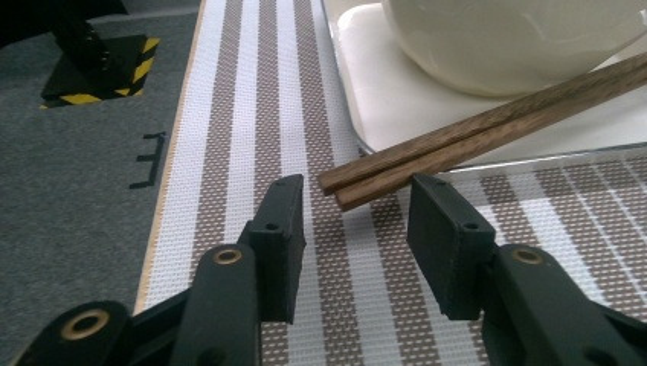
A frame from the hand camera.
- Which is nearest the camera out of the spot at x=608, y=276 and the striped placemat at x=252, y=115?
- the spot at x=608, y=276
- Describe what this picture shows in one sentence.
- A black two-fingered gripper is positioned near the ends of brown chopsticks resting on a white tray with a cream bowl, on a striped woven mat.
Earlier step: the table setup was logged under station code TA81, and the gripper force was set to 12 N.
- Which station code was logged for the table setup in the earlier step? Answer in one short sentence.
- The station code was TA81.
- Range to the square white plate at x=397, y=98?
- roughly 157 millimeters
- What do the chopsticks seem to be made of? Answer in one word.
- Wood
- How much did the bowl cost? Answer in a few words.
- Can't tell from the photo.
